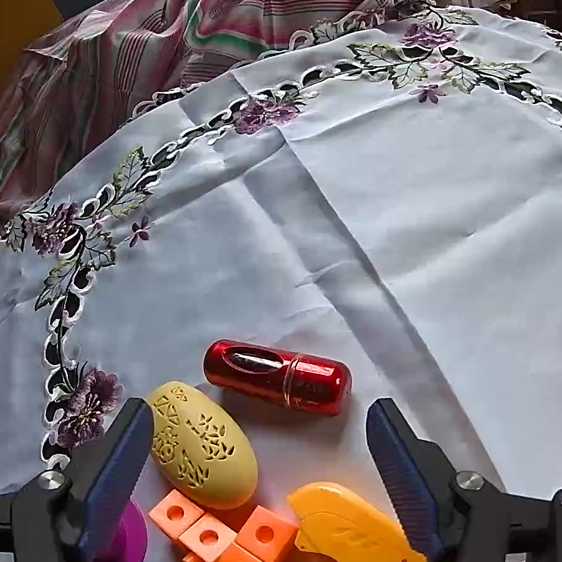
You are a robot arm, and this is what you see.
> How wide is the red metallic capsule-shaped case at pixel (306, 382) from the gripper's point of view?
It's about 24 mm across.
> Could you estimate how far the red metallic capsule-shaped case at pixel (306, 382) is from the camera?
Maybe 163 mm.
